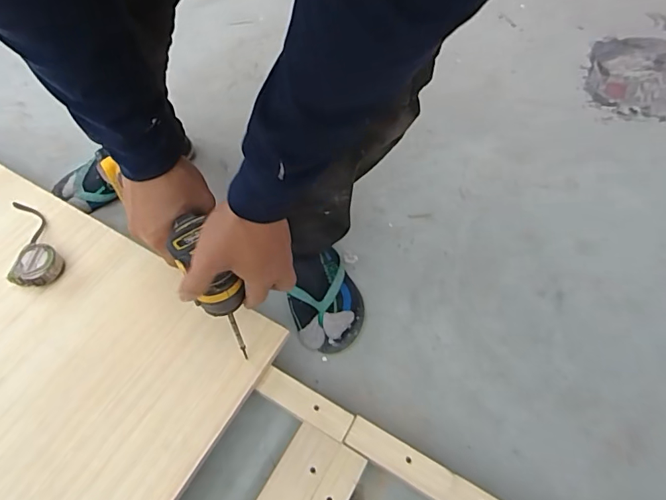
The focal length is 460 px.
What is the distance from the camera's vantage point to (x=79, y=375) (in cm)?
57.7

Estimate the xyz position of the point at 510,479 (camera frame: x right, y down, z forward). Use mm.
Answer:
(225, 293, 607)

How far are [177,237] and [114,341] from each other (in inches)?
10.75

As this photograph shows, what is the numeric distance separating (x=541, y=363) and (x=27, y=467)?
0.697 meters

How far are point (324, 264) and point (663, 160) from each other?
28.79 inches

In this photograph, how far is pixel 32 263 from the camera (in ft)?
2.046

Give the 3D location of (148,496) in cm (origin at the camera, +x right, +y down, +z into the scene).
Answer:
(-20.7, 27.5, 49.9)

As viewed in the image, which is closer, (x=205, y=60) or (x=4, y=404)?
(x=4, y=404)

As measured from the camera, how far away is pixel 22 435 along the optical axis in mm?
530

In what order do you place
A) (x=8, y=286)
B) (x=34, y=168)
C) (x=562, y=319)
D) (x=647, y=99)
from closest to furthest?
(x=8, y=286) < (x=562, y=319) < (x=34, y=168) < (x=647, y=99)

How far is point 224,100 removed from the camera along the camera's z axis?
990 millimetres

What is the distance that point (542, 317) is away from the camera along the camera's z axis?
0.750 metres

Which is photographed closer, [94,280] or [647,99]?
[94,280]

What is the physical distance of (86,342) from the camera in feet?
1.971

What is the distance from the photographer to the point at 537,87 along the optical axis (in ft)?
3.594

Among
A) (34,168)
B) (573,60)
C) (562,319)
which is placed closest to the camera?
(562,319)

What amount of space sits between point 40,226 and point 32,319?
0.535 ft

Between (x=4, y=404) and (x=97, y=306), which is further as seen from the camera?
(x=97, y=306)

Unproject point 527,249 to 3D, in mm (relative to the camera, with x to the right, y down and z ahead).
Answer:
(334, -2, 824)

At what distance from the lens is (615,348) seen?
28.57 inches

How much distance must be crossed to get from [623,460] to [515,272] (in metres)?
0.297

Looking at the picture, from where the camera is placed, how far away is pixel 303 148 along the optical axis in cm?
32.4

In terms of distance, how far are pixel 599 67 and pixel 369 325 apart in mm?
870
